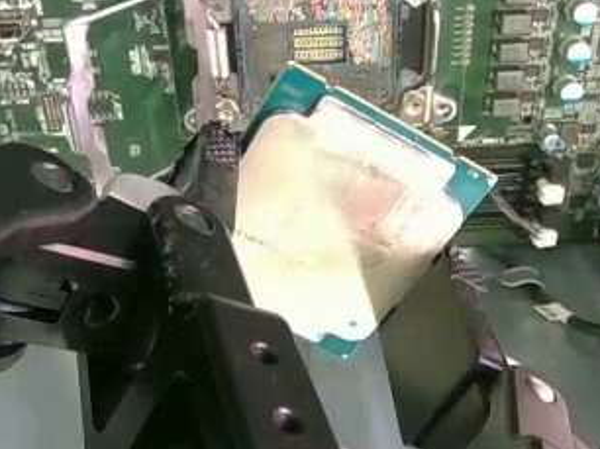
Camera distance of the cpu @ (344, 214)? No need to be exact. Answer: 144mm.
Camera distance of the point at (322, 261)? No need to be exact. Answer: 150mm.
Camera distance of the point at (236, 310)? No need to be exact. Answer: 92mm.
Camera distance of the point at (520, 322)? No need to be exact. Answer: 298mm.
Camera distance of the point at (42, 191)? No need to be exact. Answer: 99mm.
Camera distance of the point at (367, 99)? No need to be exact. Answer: 290mm.
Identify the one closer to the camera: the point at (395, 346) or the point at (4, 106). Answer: The point at (395, 346).
